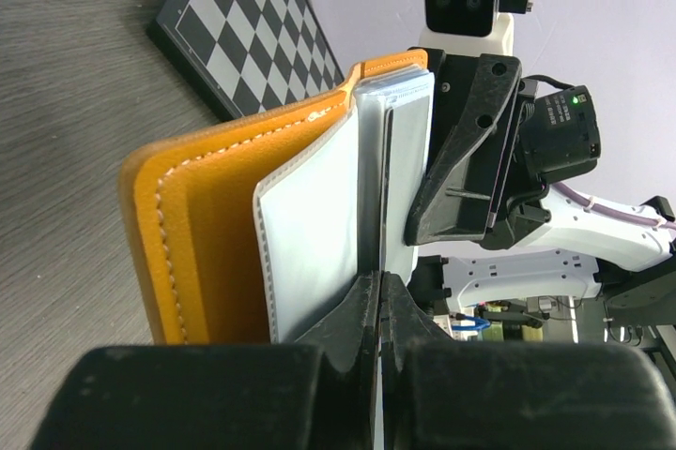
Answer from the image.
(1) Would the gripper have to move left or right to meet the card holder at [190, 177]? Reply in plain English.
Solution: To center on the card holder at [190, 177], the arm must translate left.
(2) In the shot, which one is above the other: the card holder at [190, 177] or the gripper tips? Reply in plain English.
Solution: In the shot, the card holder at [190, 177] is above the gripper tips.
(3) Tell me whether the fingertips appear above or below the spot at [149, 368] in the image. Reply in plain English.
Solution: The fingertips appear above the spot at [149, 368] in the image.
